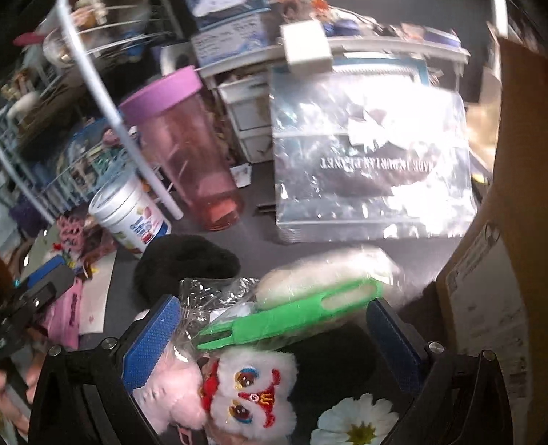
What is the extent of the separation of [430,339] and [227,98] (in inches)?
12.43

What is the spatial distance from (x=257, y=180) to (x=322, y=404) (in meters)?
0.253

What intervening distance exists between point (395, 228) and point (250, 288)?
14.1 cm

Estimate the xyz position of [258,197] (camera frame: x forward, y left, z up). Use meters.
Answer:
(0.264, 0.018, 0.030)

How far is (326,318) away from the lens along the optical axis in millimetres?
116

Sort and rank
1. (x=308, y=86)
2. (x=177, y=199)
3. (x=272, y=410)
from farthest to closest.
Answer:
(x=177, y=199), (x=308, y=86), (x=272, y=410)

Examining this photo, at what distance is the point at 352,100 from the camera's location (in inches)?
7.48

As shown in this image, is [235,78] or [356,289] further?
[235,78]

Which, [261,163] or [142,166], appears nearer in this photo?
[142,166]

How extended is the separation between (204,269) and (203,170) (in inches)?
3.43

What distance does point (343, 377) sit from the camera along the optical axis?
117mm

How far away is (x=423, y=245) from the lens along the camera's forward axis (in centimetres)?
17.2

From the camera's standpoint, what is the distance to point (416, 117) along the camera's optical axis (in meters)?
0.179

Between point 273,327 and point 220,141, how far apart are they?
0.836ft

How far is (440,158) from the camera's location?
0.181 meters

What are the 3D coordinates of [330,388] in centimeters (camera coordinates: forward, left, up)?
(11.4, -3.8, -10.8)

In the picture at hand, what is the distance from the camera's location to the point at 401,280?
15.8 cm

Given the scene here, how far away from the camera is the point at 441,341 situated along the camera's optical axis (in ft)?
0.377

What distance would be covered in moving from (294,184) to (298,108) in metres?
0.077

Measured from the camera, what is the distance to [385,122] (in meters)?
0.187

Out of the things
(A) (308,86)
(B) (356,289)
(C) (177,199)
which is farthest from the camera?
(C) (177,199)

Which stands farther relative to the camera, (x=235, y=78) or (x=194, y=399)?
(x=235, y=78)

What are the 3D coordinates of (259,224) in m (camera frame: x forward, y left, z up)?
(0.236, 0.015, -0.002)
